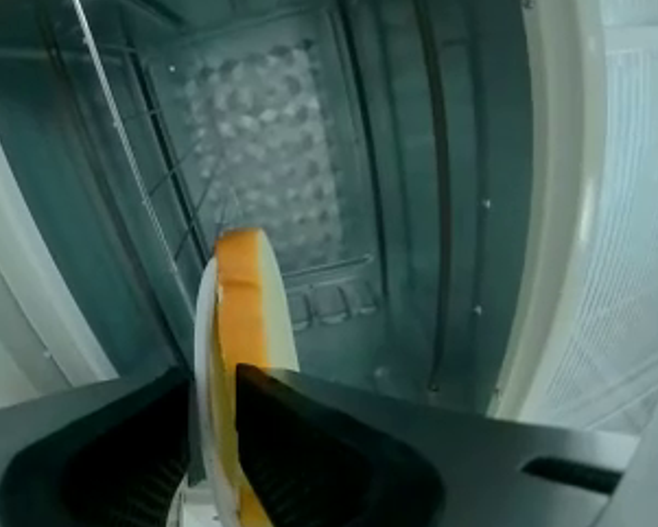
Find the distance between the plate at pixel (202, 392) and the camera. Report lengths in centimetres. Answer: 9.9 cm
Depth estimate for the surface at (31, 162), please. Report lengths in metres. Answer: 0.106 m
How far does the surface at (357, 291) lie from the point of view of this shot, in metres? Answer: 0.393 m
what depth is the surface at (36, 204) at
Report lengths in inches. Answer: 4.3 in
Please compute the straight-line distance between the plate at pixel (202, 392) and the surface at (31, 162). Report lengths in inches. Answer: 5.2 in
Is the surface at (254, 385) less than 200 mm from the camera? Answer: Yep
